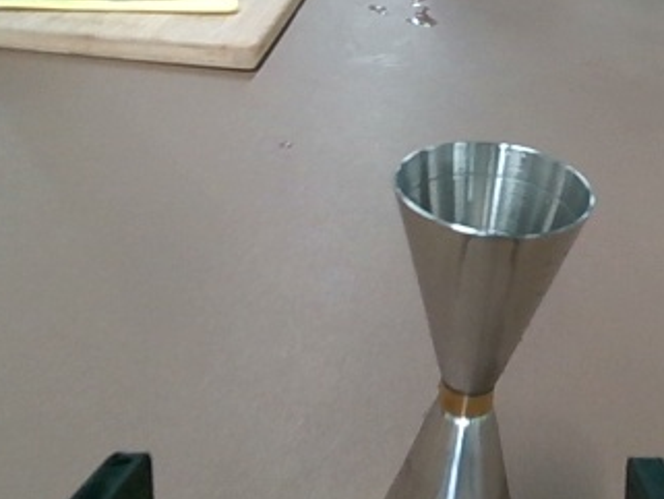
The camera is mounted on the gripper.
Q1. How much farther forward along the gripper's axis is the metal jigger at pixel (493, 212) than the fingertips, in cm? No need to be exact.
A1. 5 centimetres

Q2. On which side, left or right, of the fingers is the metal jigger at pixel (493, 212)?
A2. right

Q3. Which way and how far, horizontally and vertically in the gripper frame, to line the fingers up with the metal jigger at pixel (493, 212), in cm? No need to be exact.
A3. right 2 centimetres / up 5 centimetres

